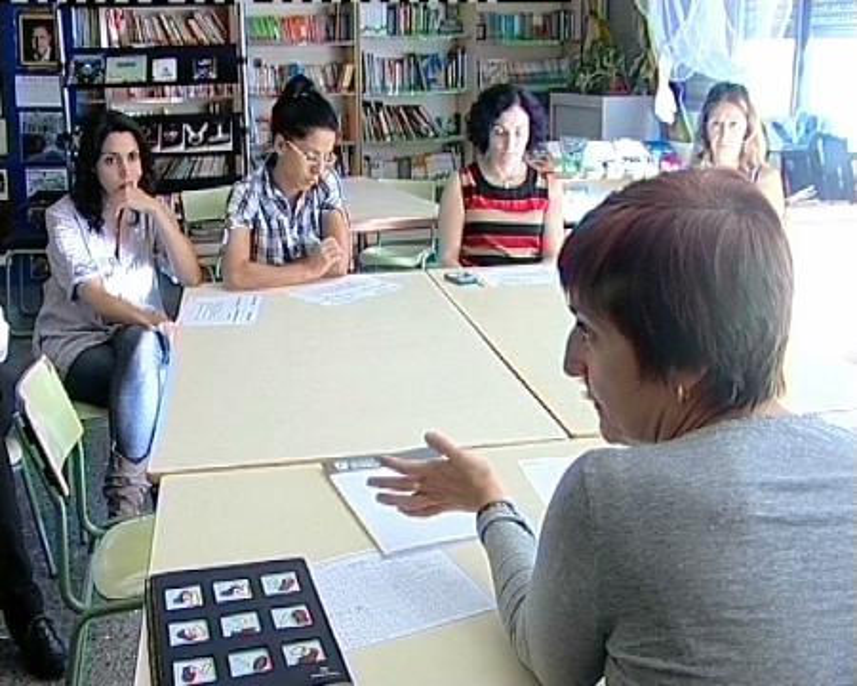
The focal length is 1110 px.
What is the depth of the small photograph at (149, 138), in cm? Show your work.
Edge pixels: (148, 121), (158, 151)
Real size ≈ 18.0 cm
Size in the image = √((158 − 148)² + (151 − 121)²) = 32 px
Distance from the camera = focal length × real size ÷ size in the image = 1110 × 18.0 ÷ 32 = 624.4 cm
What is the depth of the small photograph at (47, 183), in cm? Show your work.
Edge pixels: (24, 182), (69, 182)
Real size ≈ 25.5 cm
Size in the image = 69 − 24 = 45 px
Distance from the camera = focal length × real size ÷ size in the image = 1110 × 25.5 ÷ 45 = 629.0 cm
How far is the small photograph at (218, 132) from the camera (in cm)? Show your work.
Edge pixels: (216, 116), (216, 146)
Real size ≈ 17.7 cm
Size in the image = 146 − 116 = 30 px
Distance from the camera = focal length × real size ÷ size in the image = 1110 × 17.7 ÷ 30 = 654.9 cm
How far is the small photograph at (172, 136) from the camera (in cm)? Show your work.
Edge pixels: (171, 122), (171, 150)
Real size ≈ 16.1 cm
Size in the image = 150 − 122 = 28 px
Distance from the camera = focal length × real size ÷ size in the image = 1110 × 16.1 ÷ 28 = 638.2 cm
